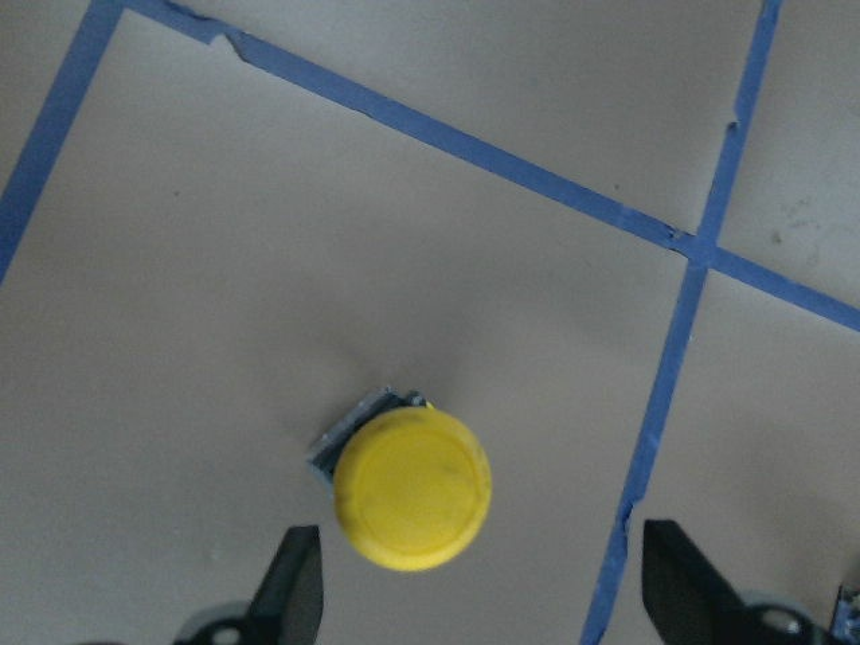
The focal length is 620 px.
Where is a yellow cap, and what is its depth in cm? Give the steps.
Position in the image: (413, 484)
Edge pixels: (413, 407), (413, 570)
Size in the image = 570 - 407 = 163 px
Real size ≈ 4.0 cm
Distance = focal length · real size / size in the image = 620 · 4.0 / 163 = 15.2 cm
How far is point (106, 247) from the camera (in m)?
0.21
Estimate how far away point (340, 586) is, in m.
0.23
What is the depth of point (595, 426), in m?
0.25
